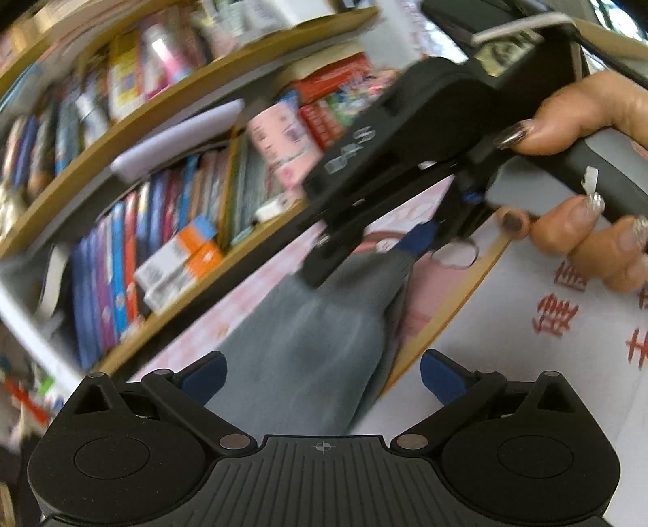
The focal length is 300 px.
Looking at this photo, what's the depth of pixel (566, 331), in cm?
Roughly 12.2 cm.
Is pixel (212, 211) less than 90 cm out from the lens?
Yes.
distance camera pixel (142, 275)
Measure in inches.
Roughly 15.8 in.
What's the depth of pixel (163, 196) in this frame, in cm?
Roughly 45.5 cm.
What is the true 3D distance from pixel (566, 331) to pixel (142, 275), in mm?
Roughly 497 mm.
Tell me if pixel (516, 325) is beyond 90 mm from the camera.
Yes.
